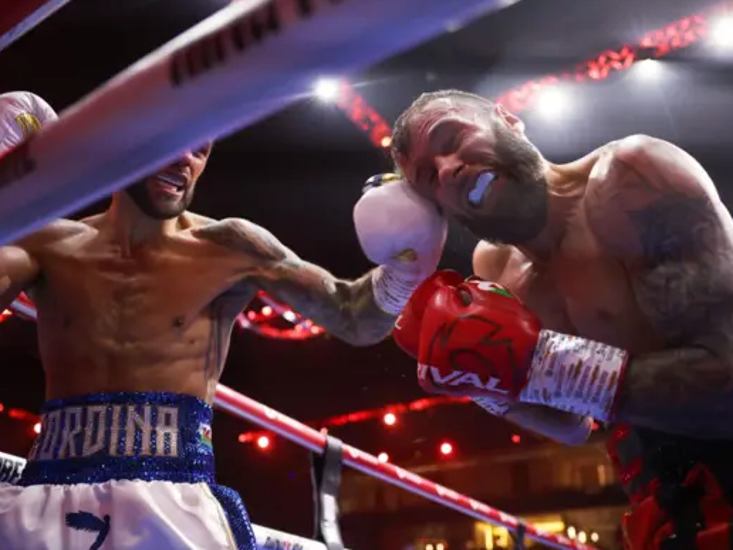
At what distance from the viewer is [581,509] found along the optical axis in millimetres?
11880

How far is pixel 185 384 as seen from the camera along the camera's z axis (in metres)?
1.62

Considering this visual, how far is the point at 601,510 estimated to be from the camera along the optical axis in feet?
39.3

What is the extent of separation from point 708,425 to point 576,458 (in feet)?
41.1

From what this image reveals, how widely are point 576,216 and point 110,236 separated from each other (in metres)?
1.02

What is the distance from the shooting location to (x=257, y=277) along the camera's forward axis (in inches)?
70.7

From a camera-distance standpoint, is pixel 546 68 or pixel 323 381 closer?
pixel 546 68

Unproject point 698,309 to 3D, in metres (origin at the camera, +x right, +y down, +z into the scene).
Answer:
(0.51, 0.05, 1.21)

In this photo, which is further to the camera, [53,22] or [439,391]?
[53,22]

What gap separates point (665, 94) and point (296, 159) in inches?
108

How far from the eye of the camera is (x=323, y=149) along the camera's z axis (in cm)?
606

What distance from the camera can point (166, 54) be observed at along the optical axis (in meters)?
0.63

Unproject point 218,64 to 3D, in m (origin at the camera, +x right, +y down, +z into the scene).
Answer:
(-0.11, -0.16, 0.59)

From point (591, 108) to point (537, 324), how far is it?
4.67 metres

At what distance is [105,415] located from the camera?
153 centimetres

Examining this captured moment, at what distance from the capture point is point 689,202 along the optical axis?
4.11 feet

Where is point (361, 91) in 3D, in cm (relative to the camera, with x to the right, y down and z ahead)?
(-3, -121, 522)

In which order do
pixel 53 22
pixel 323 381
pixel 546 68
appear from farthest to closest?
1. pixel 323 381
2. pixel 546 68
3. pixel 53 22

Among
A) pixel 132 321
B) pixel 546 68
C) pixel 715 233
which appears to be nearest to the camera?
pixel 715 233

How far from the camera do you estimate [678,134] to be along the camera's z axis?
19.3 ft

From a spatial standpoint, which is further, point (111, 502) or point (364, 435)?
point (364, 435)

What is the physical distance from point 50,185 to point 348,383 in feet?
31.7

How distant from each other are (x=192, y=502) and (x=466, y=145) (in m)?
0.82
